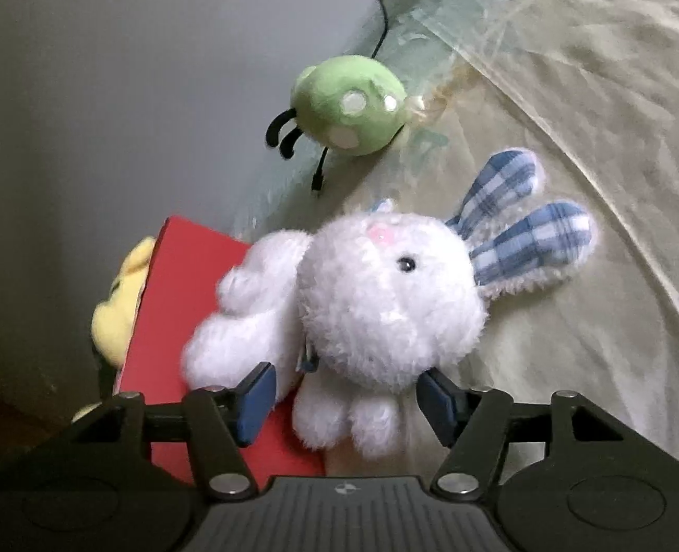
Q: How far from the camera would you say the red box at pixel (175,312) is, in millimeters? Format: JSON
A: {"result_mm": 229}
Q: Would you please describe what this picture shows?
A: A white plush rabbit with blue plaid ears lies partly on a flat red object, with a green spotted toy, a dark cable and part of a yellow object nearby, and a black gripper in the foreground.
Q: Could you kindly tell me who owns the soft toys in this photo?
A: Sorry, the photo can't show that.
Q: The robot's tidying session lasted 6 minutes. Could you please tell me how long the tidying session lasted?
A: The tidying session lasted 6 minutes.
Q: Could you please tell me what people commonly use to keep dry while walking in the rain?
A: An umbrella or a raincoat.
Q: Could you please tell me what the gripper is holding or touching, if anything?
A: The gripper's open jaws are at either side of a white plush rabbit, but it isn't clear whether they are gripping it.
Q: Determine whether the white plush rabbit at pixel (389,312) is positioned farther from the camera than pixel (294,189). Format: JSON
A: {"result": false}
